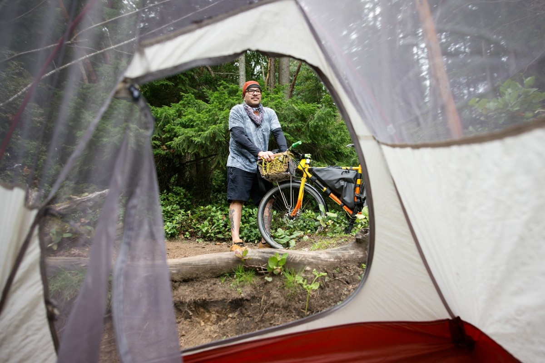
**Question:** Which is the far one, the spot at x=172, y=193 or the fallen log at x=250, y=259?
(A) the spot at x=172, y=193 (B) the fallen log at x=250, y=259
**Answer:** A

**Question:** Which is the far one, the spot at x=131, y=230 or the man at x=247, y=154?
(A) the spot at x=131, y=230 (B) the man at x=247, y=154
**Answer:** B

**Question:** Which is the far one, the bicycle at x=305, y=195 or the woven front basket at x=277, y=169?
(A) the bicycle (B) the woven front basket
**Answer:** A

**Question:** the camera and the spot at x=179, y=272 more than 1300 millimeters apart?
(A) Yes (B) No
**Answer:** A

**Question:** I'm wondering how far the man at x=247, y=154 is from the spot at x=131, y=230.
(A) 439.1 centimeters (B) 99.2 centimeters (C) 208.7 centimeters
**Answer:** C

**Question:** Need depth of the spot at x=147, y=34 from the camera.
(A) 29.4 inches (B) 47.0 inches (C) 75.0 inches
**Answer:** C

